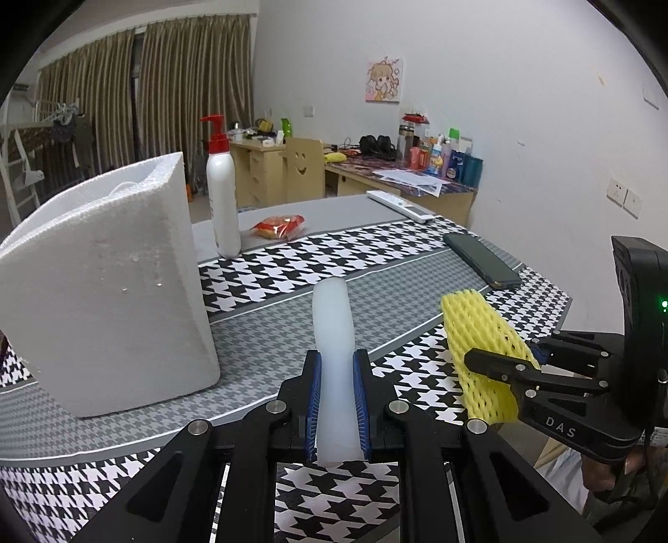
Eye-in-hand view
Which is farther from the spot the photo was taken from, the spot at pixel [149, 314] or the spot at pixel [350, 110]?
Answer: spot at pixel [350, 110]
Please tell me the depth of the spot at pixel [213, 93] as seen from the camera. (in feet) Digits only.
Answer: 7.9
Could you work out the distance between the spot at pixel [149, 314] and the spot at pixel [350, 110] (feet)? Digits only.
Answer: 6.2
